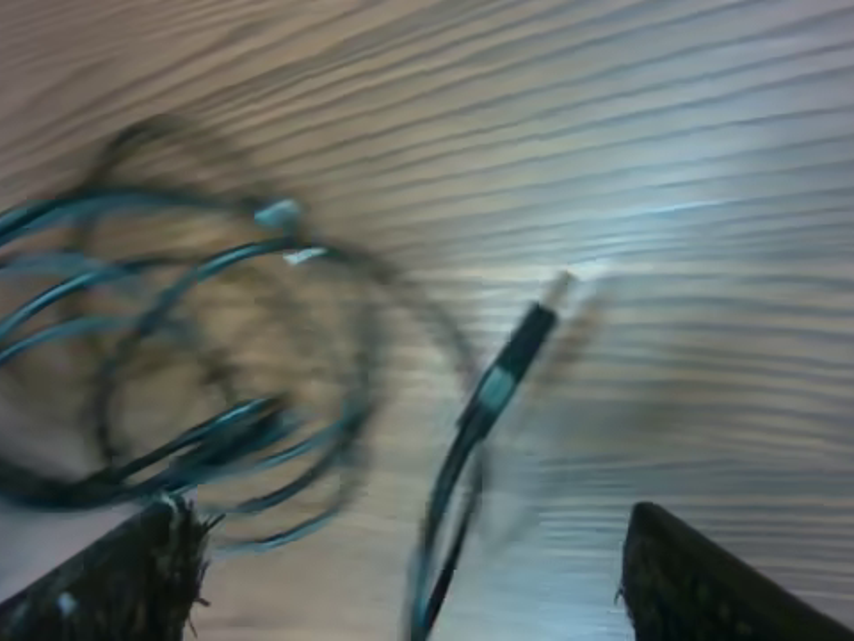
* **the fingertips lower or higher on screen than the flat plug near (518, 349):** lower
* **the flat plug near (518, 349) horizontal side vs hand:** right
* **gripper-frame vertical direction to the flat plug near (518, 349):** down
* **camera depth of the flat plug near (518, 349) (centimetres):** 23
